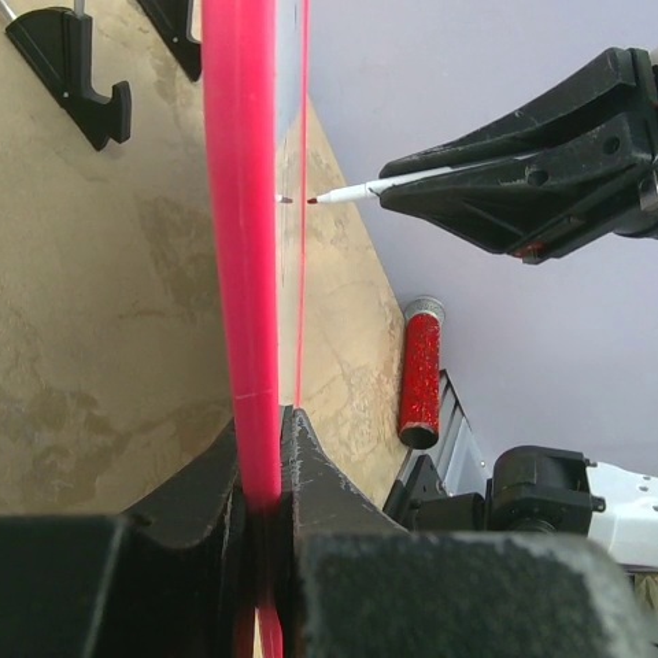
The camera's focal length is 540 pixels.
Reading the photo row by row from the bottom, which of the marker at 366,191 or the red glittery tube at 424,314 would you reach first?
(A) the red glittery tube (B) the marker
(A) the red glittery tube
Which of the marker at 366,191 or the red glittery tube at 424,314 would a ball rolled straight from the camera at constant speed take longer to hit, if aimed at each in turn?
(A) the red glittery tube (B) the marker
(A) the red glittery tube
